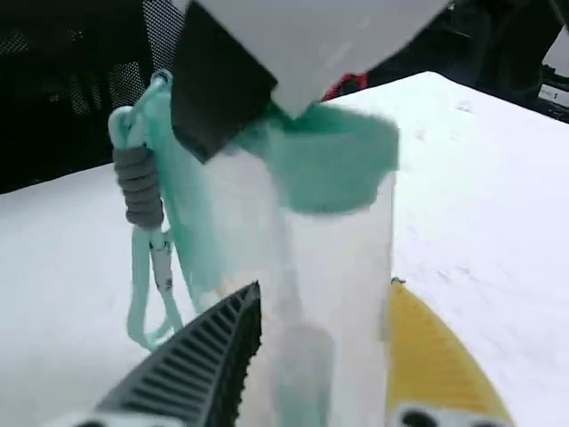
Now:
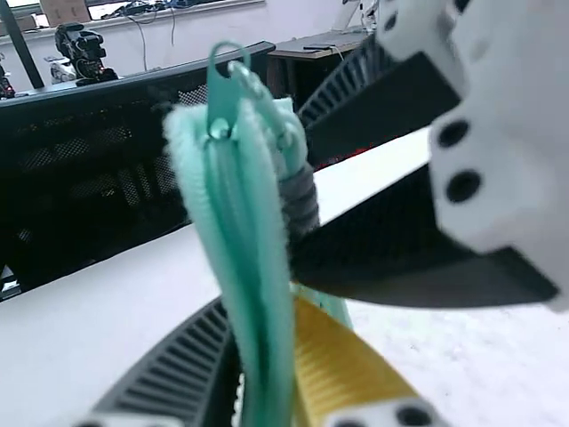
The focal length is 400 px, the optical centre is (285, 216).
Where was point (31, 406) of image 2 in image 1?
out of view
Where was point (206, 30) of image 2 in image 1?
out of view
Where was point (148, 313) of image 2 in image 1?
[96, 236]
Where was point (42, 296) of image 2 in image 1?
out of view
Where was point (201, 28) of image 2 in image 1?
out of view
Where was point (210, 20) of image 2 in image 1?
out of view
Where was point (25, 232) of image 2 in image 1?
out of view
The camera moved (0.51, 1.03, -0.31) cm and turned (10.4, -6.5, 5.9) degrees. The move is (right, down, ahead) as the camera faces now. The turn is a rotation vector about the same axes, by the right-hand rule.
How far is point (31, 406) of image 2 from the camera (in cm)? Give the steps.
Same point in image 1: out of view, so can't triangulate
Estimated depth: about 31.0 cm
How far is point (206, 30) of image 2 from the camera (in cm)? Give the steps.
Same point in image 1: out of view, so can't triangulate
Estimated depth: about 227.0 cm
